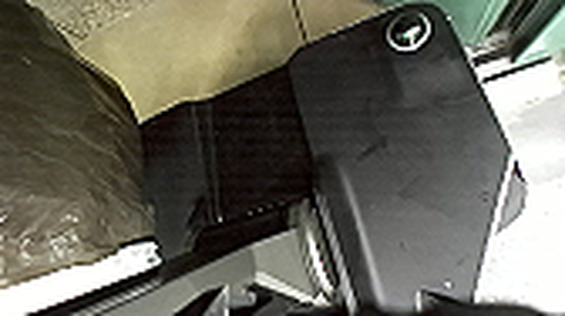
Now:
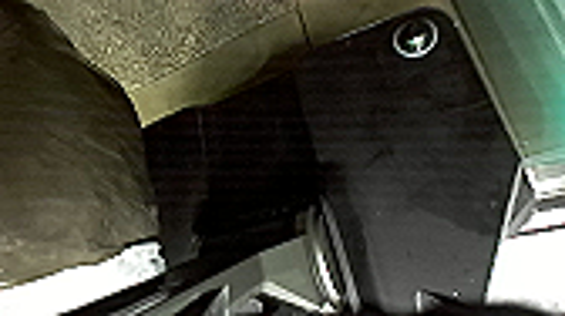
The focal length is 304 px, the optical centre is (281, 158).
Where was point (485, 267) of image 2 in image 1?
[476, 260]
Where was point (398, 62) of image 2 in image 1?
[391, 55]
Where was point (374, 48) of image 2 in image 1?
[368, 41]
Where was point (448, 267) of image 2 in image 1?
[440, 258]
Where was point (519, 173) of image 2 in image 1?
[511, 162]
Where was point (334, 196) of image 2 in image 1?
[328, 189]
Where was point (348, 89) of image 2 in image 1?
[342, 82]
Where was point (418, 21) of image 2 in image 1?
[411, 15]
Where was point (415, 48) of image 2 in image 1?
[408, 42]
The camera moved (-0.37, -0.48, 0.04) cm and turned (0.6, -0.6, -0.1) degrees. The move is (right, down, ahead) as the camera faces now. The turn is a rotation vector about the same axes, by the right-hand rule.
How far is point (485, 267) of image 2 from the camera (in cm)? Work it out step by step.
Match in image 1: (476, 260)
Lens distortion: small
With the camera's turn undone = (476, 260) rotated by (-0.6, 0.6, 0.1) degrees = (481, 265)
Shift in x = 481 - 485 = -4 px, too small to triangulate
Depth by eye ≈ 33.9 cm
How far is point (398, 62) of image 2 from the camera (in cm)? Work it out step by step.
Match in image 1: (391, 55)
Lens distortion: small
With the camera's turn undone = (391, 55) rotated by (-0.6, 0.6, 0.1) degrees = (394, 58)
Shift in x = 394 - 398 = -4 px, too small to triangulate
Depth by eye ≈ 42.6 cm
